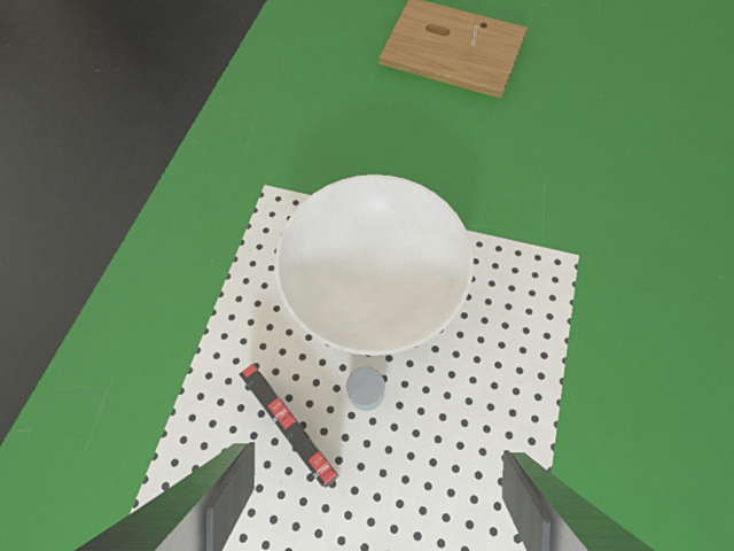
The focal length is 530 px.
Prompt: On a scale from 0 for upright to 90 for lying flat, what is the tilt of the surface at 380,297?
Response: Around 90 deg.

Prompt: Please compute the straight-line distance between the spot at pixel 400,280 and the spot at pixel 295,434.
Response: Around 6 inches.

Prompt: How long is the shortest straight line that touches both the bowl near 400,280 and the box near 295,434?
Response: Around 2 inches.

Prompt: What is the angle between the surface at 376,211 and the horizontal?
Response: Around 44 deg.

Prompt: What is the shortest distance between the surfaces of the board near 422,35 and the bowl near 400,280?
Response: Around 7 inches.

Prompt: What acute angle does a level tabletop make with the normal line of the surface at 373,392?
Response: Around 90 deg.

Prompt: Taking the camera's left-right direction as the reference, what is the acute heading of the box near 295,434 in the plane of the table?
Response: Around 50 deg.

